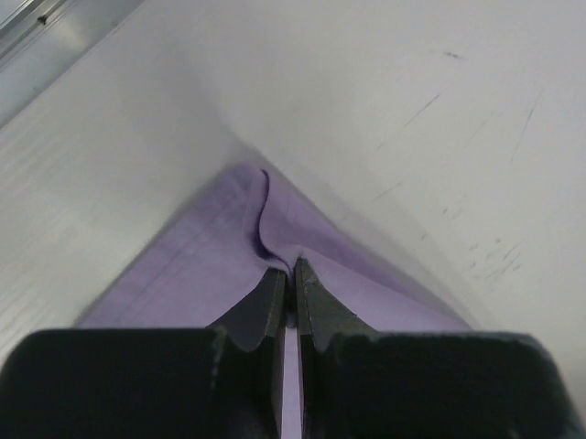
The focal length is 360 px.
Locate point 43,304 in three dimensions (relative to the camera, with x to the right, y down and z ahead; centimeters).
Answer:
(-11.8, 3.7, 16.7)

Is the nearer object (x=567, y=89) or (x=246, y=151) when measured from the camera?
(x=246, y=151)

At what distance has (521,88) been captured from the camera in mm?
210

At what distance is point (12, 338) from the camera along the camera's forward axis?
0.17 metres

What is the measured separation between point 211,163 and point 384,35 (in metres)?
0.10

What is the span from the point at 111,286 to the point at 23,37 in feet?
0.35

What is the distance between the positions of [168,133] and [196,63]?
1.24 inches

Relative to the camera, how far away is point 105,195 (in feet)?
0.51

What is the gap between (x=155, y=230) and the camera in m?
0.17

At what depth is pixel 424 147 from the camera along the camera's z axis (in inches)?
7.98

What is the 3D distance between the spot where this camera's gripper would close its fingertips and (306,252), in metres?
0.05

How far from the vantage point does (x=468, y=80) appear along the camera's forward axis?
7.69 inches

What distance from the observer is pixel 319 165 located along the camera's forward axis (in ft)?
0.61

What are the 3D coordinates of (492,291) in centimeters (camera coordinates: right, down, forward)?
(15.2, 5.1, 27.7)

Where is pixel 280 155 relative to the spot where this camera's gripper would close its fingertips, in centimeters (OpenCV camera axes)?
(-0.6, -5.1, 2.6)

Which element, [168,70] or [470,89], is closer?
[168,70]

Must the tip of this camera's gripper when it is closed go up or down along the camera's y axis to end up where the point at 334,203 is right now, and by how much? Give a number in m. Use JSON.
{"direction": "up", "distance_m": 0.029}

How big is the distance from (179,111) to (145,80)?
1.7 centimetres

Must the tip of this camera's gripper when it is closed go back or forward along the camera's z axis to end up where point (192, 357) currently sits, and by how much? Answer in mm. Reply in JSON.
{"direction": "back", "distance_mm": 117}

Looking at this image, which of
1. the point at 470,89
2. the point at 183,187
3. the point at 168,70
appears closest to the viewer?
the point at 168,70

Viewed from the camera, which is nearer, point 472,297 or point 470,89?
point 470,89

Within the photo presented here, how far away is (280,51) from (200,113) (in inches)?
1.77

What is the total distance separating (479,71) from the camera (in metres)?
0.20

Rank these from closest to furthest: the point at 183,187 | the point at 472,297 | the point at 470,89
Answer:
1. the point at 183,187
2. the point at 470,89
3. the point at 472,297

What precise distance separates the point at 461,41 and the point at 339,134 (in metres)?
0.08

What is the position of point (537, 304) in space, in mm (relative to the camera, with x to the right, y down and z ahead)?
(209, 68, 307)

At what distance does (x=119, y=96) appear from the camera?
0.471ft
